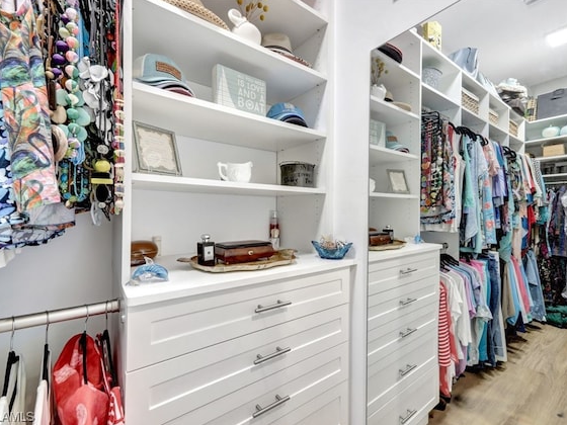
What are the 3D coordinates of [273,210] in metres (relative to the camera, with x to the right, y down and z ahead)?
(-0.06, -0.01, 1.71)

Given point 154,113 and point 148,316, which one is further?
point 154,113

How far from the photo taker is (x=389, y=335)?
1.31m

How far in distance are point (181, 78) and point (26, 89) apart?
21.6 inches

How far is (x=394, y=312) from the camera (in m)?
1.30

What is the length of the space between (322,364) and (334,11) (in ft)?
5.63

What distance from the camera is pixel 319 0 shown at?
146cm

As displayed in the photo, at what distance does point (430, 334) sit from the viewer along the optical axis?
1.28 m

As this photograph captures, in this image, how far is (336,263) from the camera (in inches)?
48.6

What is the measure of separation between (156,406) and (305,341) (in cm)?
56

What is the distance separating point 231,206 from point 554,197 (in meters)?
1.34

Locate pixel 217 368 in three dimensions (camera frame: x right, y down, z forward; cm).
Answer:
(-21, 51, 89)

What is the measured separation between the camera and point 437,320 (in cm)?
126

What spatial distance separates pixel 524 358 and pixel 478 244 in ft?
1.36

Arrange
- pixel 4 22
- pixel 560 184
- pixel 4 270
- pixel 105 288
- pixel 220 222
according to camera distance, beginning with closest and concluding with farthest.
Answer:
pixel 4 22 < pixel 560 184 < pixel 4 270 < pixel 105 288 < pixel 220 222

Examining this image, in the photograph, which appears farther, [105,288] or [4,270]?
[105,288]

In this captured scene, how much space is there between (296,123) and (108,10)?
0.81 metres

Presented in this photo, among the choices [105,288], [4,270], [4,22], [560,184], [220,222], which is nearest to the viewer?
[4,22]

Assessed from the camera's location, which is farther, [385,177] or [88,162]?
[385,177]

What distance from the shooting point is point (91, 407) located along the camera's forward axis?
76cm

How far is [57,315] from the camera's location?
82 cm

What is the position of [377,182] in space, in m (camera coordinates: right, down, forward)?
(0.44, -0.14, 1.27)

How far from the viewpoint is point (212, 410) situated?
88 cm
